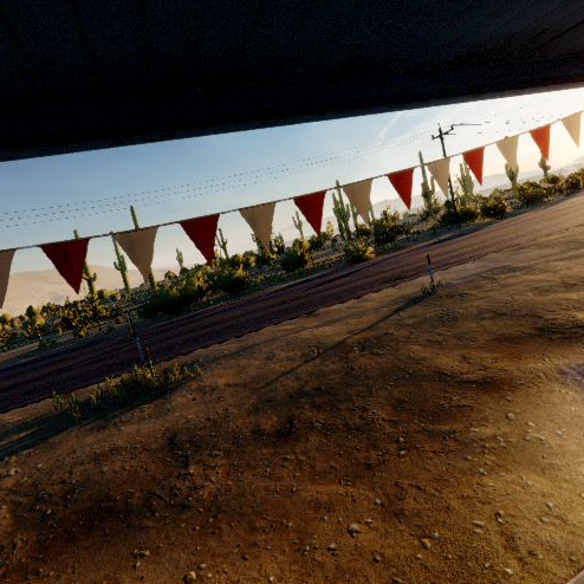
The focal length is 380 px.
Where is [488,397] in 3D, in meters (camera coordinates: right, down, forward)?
(2.79, 1.49, 5.38)

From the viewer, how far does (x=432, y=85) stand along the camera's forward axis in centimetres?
389

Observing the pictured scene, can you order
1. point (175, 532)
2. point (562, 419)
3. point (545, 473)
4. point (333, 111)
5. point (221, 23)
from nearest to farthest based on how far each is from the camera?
point (221, 23) → point (333, 111) → point (545, 473) → point (175, 532) → point (562, 419)

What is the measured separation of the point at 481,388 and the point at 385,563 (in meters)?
3.20

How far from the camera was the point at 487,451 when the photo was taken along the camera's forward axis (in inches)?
173

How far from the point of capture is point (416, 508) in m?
3.81

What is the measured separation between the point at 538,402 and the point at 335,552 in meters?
3.37

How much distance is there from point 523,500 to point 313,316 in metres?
8.77

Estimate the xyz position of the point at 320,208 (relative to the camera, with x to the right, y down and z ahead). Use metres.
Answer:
(0.27, -0.77, 3.45)

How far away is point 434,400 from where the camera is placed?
18.4 ft

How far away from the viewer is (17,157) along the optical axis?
2869 mm

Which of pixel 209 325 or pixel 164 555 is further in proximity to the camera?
pixel 209 325

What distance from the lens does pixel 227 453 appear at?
5.57 m

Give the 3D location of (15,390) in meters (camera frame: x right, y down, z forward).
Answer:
(-8.56, 3.04, 11.98)

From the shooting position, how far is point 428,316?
30.5ft

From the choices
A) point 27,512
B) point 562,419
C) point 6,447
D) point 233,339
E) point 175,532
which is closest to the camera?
point 175,532

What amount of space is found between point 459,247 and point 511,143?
1572 cm

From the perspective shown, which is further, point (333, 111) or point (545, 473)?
point (545, 473)

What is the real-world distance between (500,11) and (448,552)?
4.48m

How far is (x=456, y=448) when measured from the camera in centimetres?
454

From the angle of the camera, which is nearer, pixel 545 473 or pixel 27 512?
pixel 545 473

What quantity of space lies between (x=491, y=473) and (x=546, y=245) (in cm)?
1319

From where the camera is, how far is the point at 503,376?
228 inches
